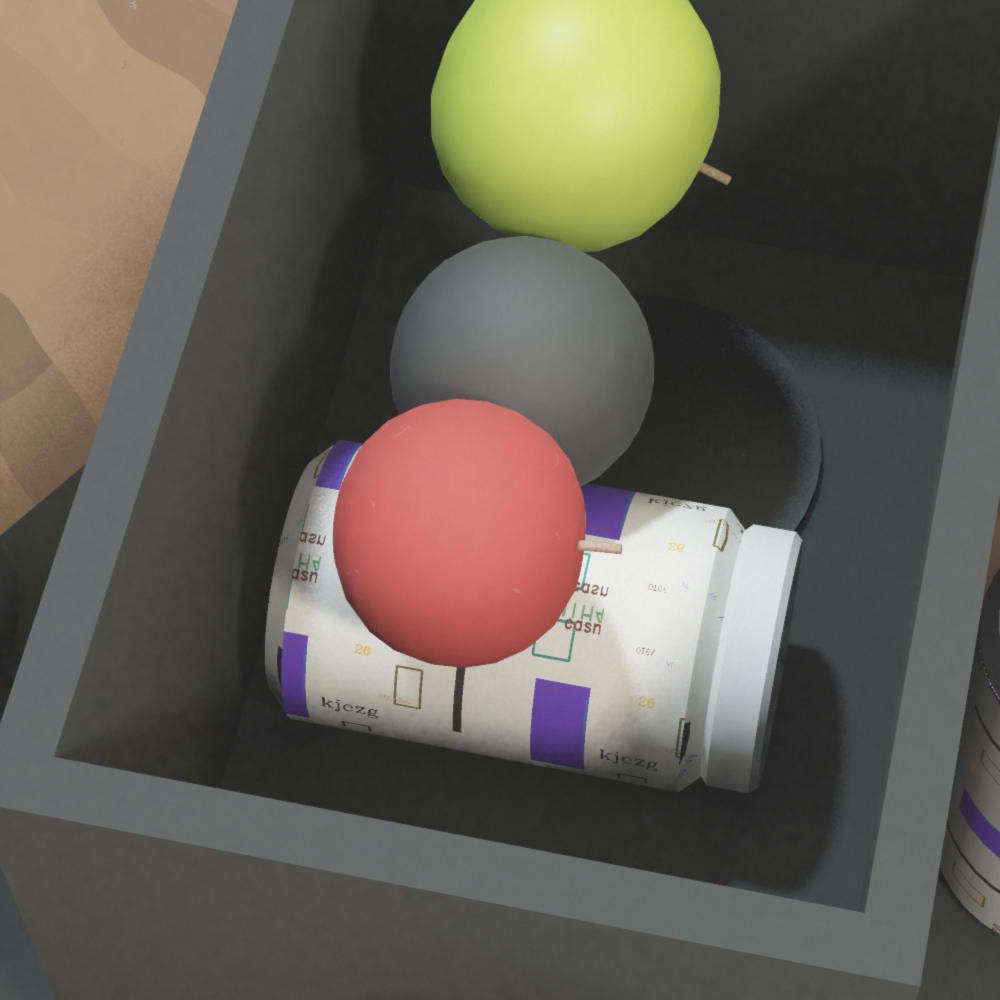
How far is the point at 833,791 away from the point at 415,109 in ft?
0.761

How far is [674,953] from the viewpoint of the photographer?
64.7cm

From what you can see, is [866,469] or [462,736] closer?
[462,736]

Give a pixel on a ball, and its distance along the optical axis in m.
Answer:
(531, 345), 0.759 m

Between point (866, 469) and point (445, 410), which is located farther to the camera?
point (866, 469)

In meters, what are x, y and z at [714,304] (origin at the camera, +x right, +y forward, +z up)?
(0.063, 0.915, 0.057)

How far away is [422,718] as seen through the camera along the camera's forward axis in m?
0.803

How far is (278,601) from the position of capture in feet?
2.616

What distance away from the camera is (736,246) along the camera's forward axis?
0.925 metres

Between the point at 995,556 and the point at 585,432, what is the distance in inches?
6.46

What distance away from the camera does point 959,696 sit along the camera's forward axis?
665mm

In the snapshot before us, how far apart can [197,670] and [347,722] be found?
4.7 centimetres

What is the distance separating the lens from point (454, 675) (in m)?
0.791

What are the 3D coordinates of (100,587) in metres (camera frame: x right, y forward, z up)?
(-0.087, 0.683, -0.019)

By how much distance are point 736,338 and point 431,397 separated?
16.2 centimetres

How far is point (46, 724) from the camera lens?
0.667m

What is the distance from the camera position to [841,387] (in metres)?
0.900
